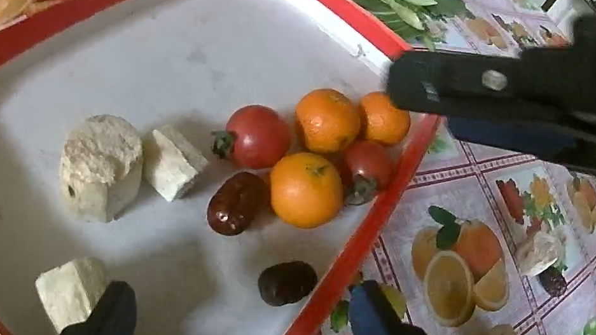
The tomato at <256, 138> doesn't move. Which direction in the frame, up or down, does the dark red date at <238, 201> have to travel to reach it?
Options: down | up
up
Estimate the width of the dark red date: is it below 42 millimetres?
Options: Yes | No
Yes
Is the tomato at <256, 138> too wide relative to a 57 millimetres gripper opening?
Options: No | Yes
No
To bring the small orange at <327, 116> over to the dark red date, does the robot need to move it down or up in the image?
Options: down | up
down
